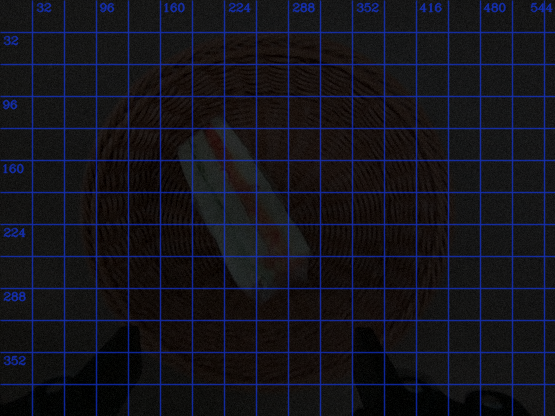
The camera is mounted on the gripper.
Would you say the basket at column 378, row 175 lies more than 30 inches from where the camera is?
No.
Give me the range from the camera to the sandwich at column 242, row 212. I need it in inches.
~9.2 inches.
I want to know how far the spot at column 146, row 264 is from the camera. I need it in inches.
~12.8 inches.
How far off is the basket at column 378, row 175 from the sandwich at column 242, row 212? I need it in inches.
~5.7 inches.
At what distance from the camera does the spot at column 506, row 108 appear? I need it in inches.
~12.4 inches.
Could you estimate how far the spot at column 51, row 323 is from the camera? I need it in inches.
~14.2 inches.
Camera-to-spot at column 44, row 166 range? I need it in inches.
~12.9 inches.
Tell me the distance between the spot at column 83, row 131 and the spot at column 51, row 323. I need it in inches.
~7.7 inches.
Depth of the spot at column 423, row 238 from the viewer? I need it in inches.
~11.8 inches.
